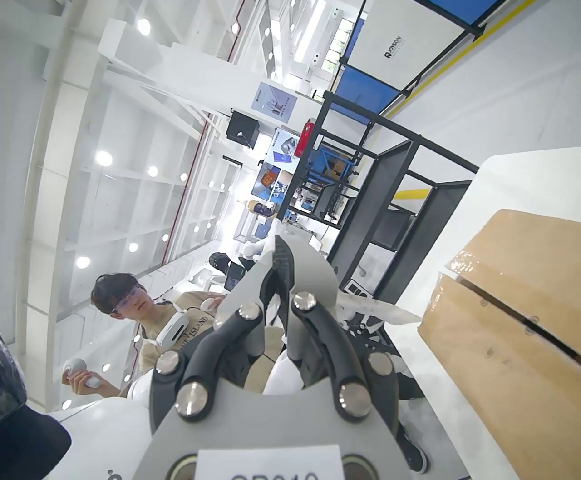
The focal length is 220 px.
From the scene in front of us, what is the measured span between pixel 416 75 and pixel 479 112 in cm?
148.6

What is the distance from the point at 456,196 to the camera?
2.999 ft

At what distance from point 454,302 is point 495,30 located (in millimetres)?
2536

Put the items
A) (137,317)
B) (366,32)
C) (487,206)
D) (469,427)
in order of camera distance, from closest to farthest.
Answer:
(469,427) → (487,206) → (137,317) → (366,32)

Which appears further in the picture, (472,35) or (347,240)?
(472,35)

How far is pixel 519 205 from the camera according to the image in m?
0.436

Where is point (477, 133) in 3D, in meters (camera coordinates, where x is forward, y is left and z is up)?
(1.350, -1.301, 0.719)

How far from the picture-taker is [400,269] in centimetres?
111.7

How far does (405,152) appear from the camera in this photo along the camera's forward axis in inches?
31.18

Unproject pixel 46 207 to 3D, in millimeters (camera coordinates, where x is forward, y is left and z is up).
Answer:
(3085, 3497, 522)

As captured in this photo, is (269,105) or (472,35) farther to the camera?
(269,105)

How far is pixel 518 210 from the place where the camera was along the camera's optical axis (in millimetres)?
435

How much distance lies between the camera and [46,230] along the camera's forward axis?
10.316ft

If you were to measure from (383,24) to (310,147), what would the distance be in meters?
2.489

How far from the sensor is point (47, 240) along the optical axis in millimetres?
3166

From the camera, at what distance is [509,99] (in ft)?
3.831

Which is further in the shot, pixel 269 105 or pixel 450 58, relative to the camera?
pixel 269 105

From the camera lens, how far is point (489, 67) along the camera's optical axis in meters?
1.413

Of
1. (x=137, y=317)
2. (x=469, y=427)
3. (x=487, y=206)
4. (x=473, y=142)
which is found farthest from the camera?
(x=473, y=142)

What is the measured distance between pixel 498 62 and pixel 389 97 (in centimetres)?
176.4

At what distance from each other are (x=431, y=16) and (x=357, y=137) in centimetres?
216.5

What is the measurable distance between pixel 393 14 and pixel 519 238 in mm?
2836

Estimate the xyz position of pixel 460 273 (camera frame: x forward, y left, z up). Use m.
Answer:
(0.331, -0.278, -0.050)
